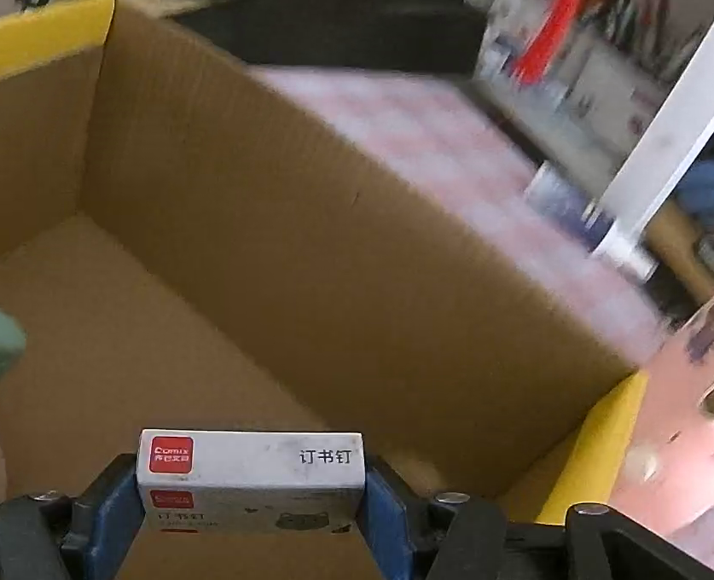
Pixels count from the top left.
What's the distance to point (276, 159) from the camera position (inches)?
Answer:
Maybe 8.6 inches.
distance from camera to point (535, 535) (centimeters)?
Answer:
That's 9.3 centimeters.
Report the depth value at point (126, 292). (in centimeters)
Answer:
Depth: 27.5 centimeters.
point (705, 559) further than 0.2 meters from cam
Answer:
yes
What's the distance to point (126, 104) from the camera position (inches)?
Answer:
9.5 inches.
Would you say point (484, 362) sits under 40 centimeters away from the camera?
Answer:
yes
